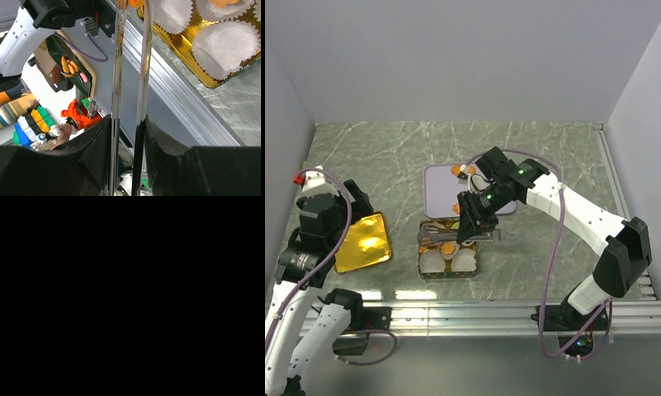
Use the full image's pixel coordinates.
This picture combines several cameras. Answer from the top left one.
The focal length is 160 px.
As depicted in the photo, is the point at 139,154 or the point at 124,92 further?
the point at 124,92

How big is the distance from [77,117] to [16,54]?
0.640 metres

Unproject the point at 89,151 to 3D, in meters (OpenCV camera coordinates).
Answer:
(-0.020, 0.025, 0.074)

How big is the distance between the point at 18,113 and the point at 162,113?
7.647 ft

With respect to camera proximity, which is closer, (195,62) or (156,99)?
(195,62)

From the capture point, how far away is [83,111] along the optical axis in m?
0.982

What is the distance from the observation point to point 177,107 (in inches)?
14.69

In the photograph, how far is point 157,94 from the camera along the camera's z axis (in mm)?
402

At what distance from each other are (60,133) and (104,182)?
34.69 inches

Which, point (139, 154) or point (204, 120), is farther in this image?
point (204, 120)

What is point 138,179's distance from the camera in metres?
0.122

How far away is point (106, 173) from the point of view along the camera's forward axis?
0.381 feet

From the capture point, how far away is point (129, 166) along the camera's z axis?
3.306ft

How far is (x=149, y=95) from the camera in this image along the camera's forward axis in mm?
431

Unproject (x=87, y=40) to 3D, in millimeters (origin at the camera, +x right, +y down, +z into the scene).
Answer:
(-153, -187, 529)

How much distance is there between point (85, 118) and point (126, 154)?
0.323 m

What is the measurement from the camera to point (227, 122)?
0.965 feet

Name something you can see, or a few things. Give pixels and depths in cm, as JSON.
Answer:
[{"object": "paper cup", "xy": [234, 46], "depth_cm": 21.5}]
